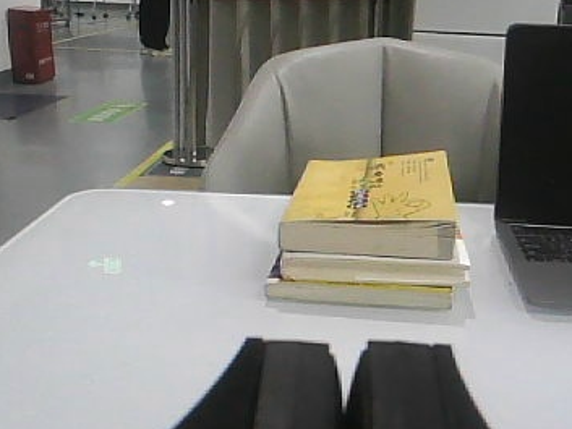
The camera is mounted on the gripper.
### Give me the depth of the surface at [229, 329].
Close to 60.0 centimetres.

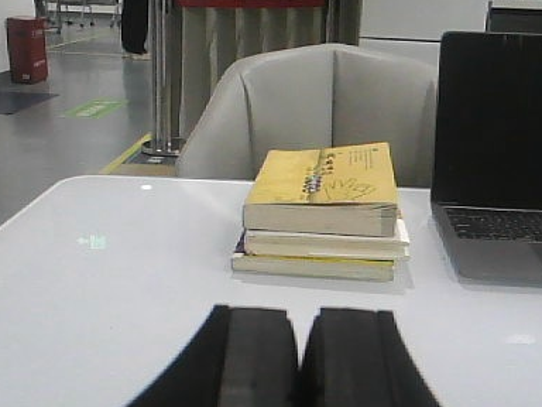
### Give me the depth of the surface at [412, 161].
Close to 105.3 centimetres.

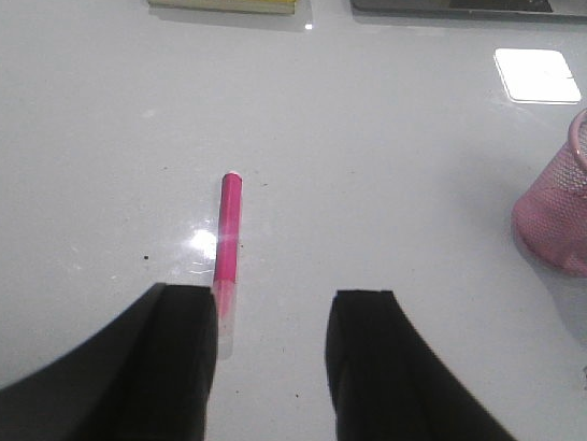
### Give me the depth of the surface at [200, 112].
Close to 46.0 centimetres.

